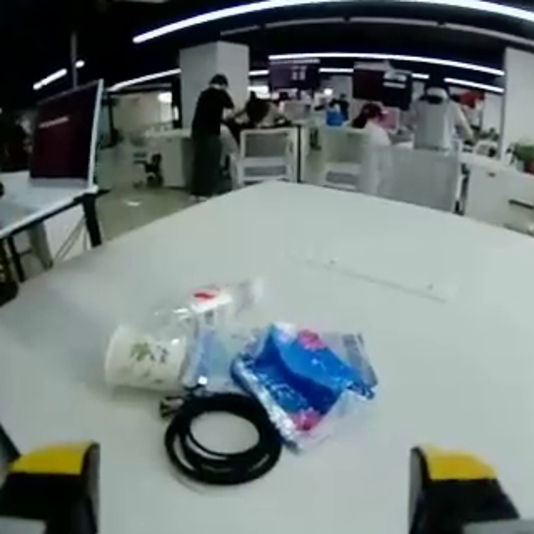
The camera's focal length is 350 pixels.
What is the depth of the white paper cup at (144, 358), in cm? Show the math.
Real size ≈ 5.7 cm
Edges: (140, 387), (149, 336)
Size in pixels = √((149 − 140)² + (387 − 336)²) = 52 px
Distance from the camera = focal length × real size / size in pixels = 350 × 5.7 / 52 = 38.4 cm
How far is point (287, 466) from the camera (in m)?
0.299
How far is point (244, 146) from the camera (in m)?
2.823
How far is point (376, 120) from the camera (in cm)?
250.4
